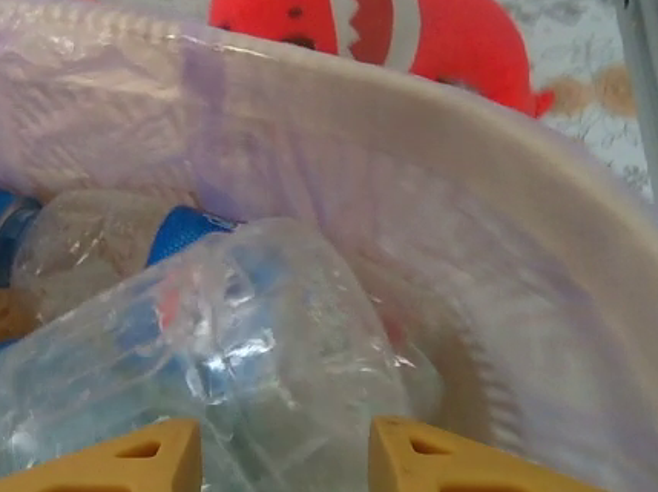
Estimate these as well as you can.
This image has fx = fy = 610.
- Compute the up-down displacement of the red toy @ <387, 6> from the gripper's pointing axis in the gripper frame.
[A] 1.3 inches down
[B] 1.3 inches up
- [B] 1.3 inches up
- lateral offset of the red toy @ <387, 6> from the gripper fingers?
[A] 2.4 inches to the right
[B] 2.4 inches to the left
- [A] 2.4 inches to the right
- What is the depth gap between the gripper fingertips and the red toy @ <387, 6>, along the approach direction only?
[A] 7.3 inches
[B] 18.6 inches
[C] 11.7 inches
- [C] 11.7 inches
